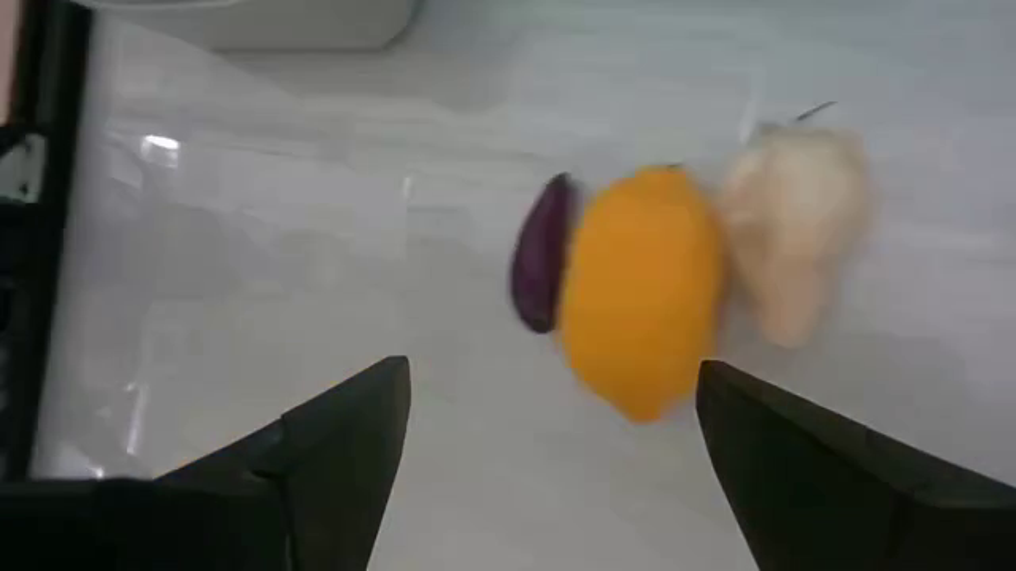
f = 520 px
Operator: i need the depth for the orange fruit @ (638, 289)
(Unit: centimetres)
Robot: about 14.8 centimetres
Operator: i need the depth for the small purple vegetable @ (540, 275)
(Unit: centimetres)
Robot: about 19.3 centimetres
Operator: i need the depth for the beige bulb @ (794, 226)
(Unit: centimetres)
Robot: about 13.7 centimetres
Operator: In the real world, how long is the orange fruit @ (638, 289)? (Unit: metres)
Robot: about 0.077 metres
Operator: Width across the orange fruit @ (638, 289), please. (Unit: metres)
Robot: about 0.046 metres
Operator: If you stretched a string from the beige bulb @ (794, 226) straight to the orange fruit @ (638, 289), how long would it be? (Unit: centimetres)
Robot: about 4.4 centimetres
